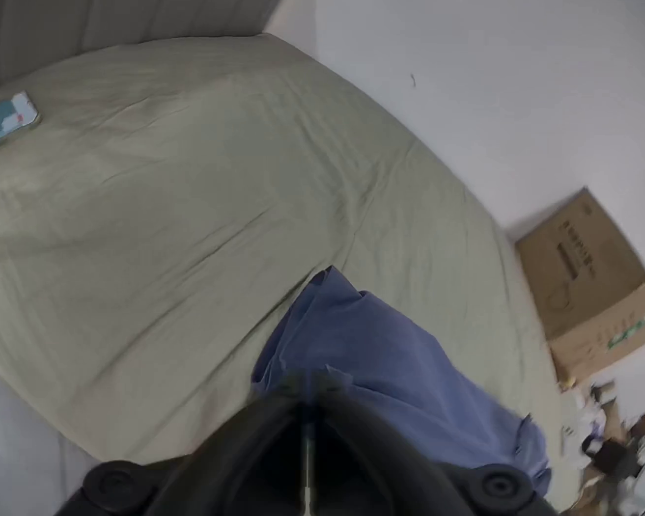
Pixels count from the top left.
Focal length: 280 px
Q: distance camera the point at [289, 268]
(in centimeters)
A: 29.0
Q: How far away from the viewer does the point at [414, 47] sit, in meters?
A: 0.797
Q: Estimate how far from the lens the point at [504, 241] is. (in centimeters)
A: 105.1
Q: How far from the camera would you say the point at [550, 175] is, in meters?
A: 0.939
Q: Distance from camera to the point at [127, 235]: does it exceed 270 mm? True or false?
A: False
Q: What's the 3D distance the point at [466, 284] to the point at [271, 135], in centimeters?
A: 47.6
